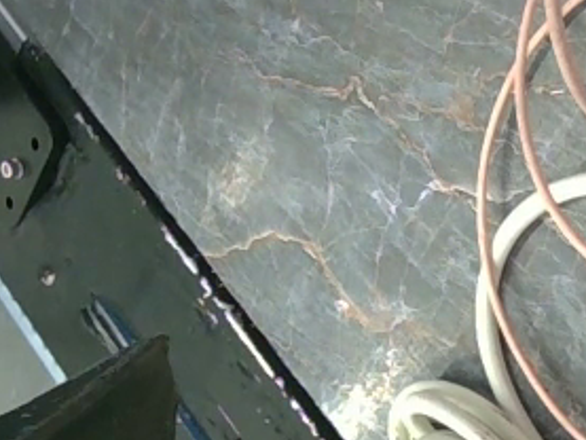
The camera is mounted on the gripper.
camera to the spot at pixel (303, 1) distance pls
Give it in centimeters.
33.8
Which has the lower depth value, the spot at pixel (506, 9) or the spot at pixel (96, 356)?
spot at pixel (506, 9)
From where this photo was taken, how far away is the spot at pixel (100, 225) in centimeters?
43.9
please estimate depth for the spot at pixel (267, 180)
Give it in centimeters.
36.5
Camera distance of the spot at pixel (138, 26) in centimeters?
40.2
